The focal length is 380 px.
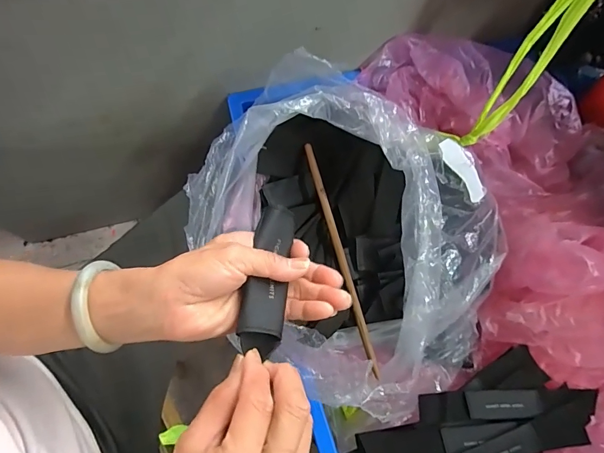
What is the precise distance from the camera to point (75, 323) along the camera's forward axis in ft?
0.904

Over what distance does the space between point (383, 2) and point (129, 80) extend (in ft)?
1.405

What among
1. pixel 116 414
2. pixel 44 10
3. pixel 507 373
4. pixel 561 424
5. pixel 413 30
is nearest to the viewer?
pixel 116 414

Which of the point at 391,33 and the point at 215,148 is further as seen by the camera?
the point at 391,33

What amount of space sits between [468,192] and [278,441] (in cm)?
44.9

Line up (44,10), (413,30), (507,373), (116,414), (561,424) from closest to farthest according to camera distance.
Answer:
(116,414)
(44,10)
(561,424)
(507,373)
(413,30)

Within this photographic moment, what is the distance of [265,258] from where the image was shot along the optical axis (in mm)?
281

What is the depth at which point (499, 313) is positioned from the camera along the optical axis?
0.614m

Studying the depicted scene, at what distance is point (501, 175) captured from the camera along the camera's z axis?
26.30 inches

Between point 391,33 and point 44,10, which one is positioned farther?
point 391,33

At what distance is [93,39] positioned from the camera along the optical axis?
52.0 cm

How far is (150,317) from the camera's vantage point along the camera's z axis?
0.267 meters

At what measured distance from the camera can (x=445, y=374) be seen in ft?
1.785

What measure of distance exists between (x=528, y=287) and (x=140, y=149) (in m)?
0.773

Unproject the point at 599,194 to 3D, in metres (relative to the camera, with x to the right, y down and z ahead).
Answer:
(0.475, -0.051, 0.602)

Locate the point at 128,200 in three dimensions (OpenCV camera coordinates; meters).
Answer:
(-0.416, -0.063, 0.923)

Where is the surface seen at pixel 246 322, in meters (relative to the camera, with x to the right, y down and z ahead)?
(-0.039, 0.066, 0.267)

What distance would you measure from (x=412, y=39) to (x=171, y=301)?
0.626 metres

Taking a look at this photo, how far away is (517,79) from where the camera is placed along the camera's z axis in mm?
573

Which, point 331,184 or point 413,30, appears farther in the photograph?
point 413,30

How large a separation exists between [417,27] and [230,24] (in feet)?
1.113

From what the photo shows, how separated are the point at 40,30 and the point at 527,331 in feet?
2.631

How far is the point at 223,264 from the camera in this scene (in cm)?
26.5
